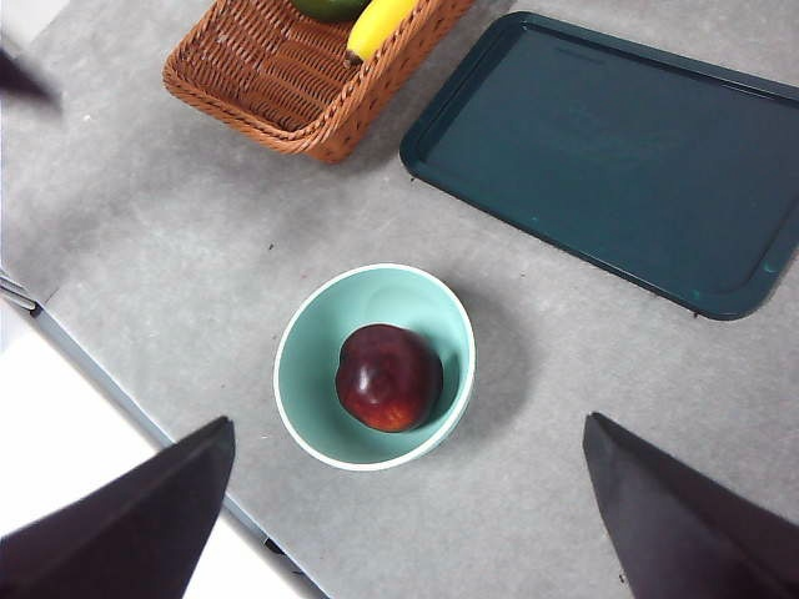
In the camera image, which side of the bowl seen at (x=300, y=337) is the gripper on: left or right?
right
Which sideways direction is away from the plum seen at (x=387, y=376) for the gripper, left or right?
right
